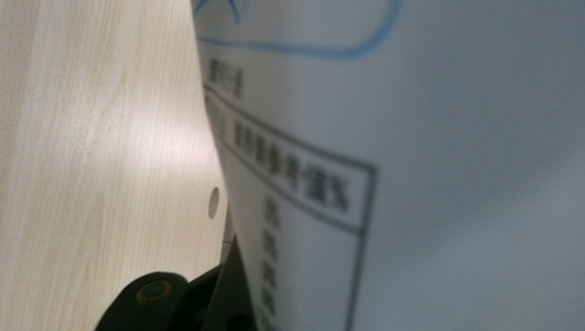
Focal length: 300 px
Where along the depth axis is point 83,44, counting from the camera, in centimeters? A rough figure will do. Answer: 18
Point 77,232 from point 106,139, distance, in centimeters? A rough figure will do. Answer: 6
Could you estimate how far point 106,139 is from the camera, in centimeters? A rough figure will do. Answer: 21
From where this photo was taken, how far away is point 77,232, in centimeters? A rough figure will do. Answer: 20
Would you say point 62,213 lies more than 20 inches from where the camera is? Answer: No
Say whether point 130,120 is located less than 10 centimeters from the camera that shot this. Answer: No
